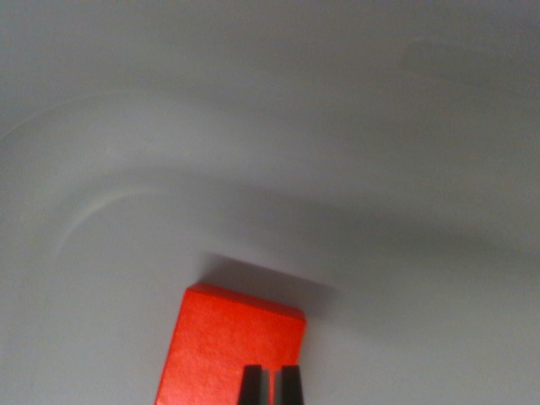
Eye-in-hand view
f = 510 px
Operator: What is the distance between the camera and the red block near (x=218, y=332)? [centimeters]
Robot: Approximately 18.0cm
